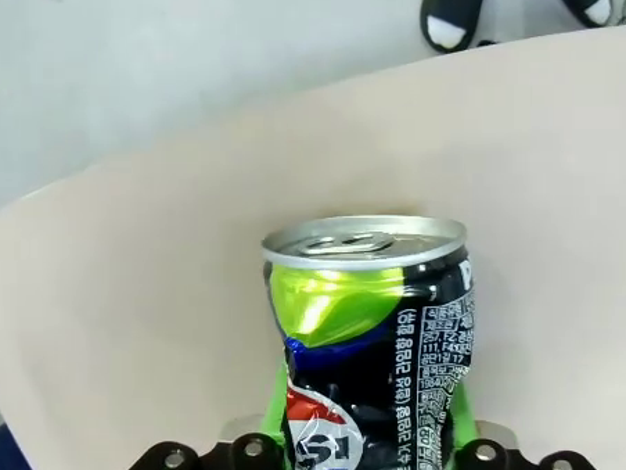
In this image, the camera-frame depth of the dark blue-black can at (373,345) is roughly 107 mm.
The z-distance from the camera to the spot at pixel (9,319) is 173 mm.
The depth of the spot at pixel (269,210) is 156 mm.
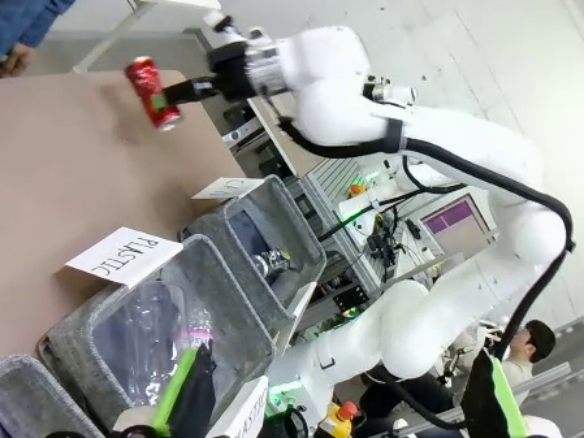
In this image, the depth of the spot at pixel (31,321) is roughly 471 mm.
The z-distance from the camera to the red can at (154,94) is 743 mm.
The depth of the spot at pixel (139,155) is 794 mm.
